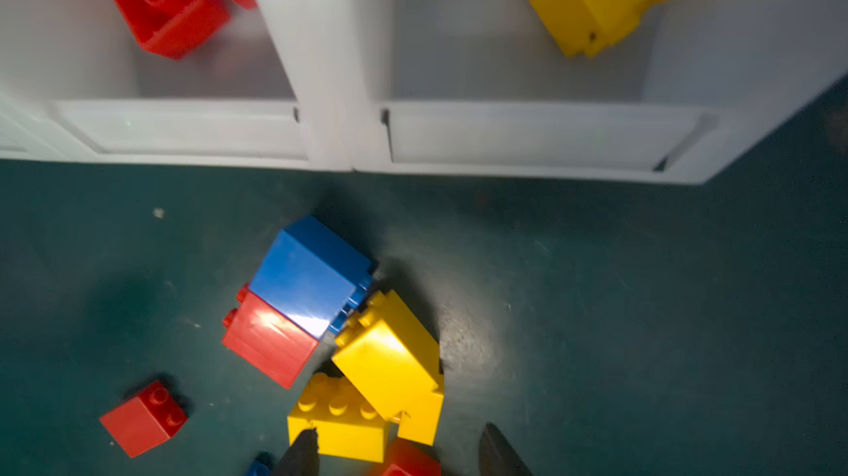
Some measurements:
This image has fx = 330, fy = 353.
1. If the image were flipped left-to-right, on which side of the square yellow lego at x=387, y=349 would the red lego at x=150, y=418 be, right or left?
right
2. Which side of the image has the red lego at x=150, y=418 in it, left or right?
left
